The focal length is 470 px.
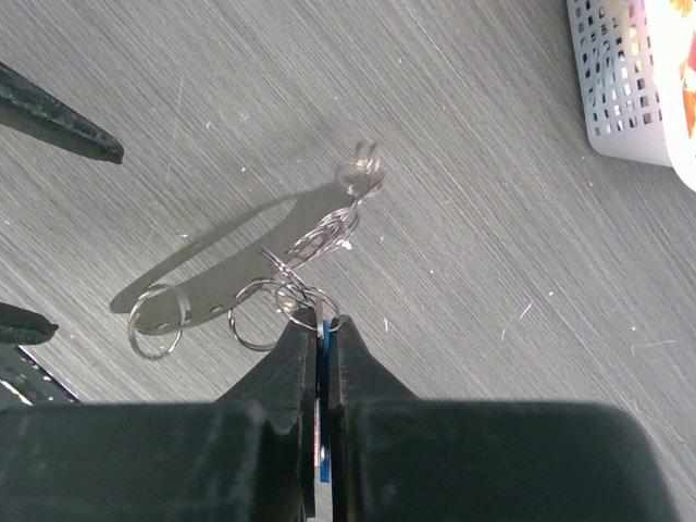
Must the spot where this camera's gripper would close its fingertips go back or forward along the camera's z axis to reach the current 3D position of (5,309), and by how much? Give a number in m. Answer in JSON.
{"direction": "back", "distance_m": 0.036}

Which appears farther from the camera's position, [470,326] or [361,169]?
[470,326]

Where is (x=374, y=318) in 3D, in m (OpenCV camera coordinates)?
(0.019, 0.040, 0.331)

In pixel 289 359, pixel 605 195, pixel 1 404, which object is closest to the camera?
pixel 289 359

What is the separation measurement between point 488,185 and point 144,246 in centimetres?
24.2

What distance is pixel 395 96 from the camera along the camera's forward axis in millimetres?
324

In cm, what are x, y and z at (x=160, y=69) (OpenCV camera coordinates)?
(-11.4, -11.7, 28.4)

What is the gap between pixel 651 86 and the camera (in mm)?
278

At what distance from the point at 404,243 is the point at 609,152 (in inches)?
6.49

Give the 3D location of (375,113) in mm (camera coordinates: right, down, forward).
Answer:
(19, -100, 322)

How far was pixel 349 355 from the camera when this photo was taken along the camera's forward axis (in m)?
0.105

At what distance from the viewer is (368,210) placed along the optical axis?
325 millimetres

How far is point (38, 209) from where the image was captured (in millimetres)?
271

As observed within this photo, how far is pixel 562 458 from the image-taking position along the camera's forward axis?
0.107 feet

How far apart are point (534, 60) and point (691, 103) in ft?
0.350

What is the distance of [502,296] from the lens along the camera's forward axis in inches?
14.07

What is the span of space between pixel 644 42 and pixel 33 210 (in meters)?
0.369

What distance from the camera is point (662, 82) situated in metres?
0.258

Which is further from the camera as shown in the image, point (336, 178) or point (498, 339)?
point (498, 339)

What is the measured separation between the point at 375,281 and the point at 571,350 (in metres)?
0.175

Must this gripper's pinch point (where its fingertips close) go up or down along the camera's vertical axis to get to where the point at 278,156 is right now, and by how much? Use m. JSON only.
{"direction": "up", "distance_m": 0.088}

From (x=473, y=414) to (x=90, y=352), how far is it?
304 millimetres

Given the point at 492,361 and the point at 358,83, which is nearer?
the point at 358,83

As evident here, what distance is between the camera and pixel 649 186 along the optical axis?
38.6cm

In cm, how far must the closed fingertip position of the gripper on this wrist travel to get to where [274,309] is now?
16.8

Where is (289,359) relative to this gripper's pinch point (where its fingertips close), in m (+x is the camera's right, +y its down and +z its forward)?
(-0.006, 0.002, -0.046)

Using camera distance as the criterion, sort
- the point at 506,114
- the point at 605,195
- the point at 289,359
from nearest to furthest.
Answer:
the point at 289,359
the point at 506,114
the point at 605,195
